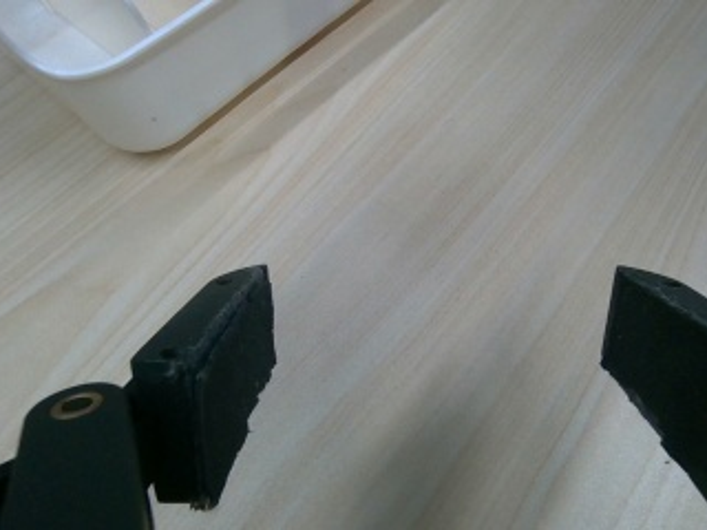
Query: Using depth, how far is the tray at (151, 100) from the surface at (378, 462)? Give it in cm. Round it.
Result: About 15 centimeters.
Query: How far from the camera would you say the tray at (151, 100) is? Give it in cm. Round it.
Result: About 18 centimeters.
Query: How far is the surface at (314, 67) from where the picture was taken? Give it in cm. Round it.
Result: About 22 centimeters.
Query: Quick one: depth of the surface at (378, 462)? Give it in cm. Round it.
Result: About 14 centimeters.
Query: what is distance of the surface at (29, 58) to the camera
Give it in cm. Round it.
Result: About 16 centimeters.
